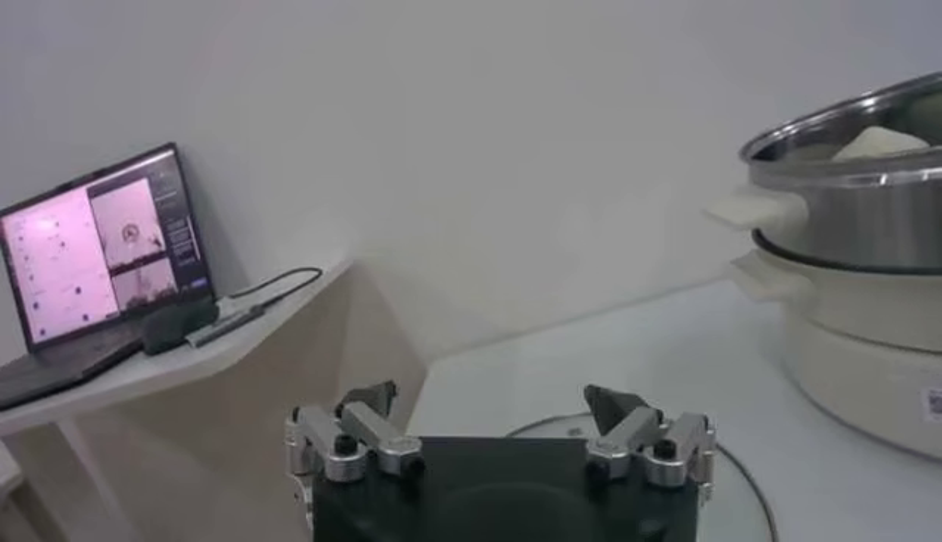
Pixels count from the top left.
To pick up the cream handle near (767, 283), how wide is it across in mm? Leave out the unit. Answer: 32
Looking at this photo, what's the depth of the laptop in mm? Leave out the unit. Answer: 754
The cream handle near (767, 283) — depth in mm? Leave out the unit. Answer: 378
